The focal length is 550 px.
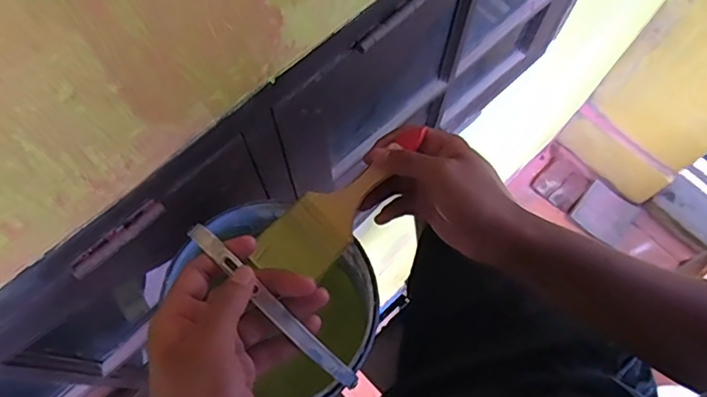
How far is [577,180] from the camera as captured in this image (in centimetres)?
241.2

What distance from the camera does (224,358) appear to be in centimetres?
30.7

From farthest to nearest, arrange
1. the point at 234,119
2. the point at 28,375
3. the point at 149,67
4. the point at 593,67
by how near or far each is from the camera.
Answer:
the point at 593,67
the point at 28,375
the point at 234,119
the point at 149,67

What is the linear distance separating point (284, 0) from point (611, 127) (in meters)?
2.23

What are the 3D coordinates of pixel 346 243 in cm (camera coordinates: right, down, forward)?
(-0.6, 3.8, 46.1)

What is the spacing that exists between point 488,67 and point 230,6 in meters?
0.68

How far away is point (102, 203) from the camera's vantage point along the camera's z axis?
385 millimetres

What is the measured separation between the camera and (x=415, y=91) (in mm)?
743

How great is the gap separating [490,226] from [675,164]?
234.4cm

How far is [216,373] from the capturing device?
30.3 cm

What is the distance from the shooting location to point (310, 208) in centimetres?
46.3

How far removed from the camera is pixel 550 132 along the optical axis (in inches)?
93.88

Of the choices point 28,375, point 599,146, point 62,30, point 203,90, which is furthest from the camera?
point 599,146

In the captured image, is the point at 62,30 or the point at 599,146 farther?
the point at 599,146

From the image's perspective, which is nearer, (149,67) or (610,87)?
(149,67)

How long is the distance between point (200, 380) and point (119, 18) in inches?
7.70

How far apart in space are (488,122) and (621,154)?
557 millimetres

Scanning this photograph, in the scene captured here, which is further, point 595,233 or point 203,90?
point 595,233

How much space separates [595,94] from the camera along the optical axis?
2215mm

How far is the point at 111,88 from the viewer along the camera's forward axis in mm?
313

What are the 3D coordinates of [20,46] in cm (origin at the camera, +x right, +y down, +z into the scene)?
(-15.3, -7.0, 25.2)

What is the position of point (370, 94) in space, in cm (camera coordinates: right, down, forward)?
(2.1, -12.5, 66.6)

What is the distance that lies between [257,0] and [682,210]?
2.61 m
